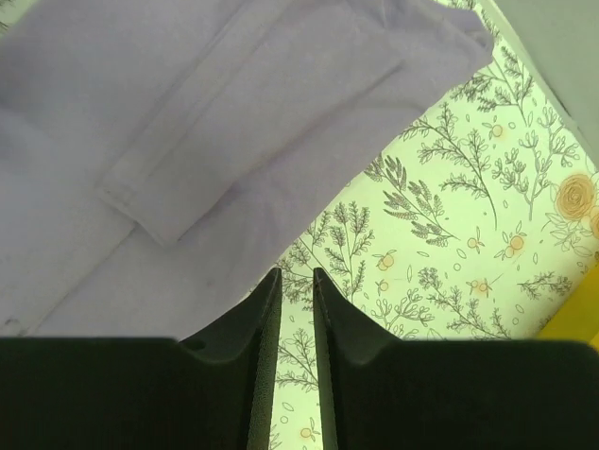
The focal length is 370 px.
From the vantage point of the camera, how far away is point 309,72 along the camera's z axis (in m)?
0.254

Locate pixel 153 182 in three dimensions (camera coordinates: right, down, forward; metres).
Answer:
(-0.096, -0.028, 0.245)

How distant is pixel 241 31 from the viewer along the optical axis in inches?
9.52

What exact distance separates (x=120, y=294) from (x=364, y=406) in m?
0.243

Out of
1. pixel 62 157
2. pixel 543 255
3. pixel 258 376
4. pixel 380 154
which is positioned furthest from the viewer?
pixel 543 255

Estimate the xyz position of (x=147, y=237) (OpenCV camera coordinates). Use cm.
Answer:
(-10.2, 0.9, 24.9)

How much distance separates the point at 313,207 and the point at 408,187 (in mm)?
75

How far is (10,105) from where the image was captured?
222mm

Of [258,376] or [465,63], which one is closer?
[258,376]

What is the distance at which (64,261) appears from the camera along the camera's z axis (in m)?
0.240

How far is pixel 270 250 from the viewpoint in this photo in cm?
26.7

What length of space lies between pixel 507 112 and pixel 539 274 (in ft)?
0.460

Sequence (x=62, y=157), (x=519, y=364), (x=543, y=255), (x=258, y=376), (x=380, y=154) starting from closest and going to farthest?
(x=519, y=364)
(x=258, y=376)
(x=62, y=157)
(x=380, y=154)
(x=543, y=255)

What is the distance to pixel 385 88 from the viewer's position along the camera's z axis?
266 millimetres

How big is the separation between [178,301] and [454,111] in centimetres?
24.6

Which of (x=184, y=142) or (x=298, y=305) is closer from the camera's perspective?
(x=184, y=142)

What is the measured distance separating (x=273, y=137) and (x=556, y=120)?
0.230 m

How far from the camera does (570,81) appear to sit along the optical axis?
29.1cm

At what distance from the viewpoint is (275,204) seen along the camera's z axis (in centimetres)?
26.2

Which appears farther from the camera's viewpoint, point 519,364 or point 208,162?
point 208,162

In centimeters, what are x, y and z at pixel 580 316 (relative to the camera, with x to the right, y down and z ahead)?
(22.9, 7.4, 29.8)

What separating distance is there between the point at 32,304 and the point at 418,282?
274mm

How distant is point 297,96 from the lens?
0.255m
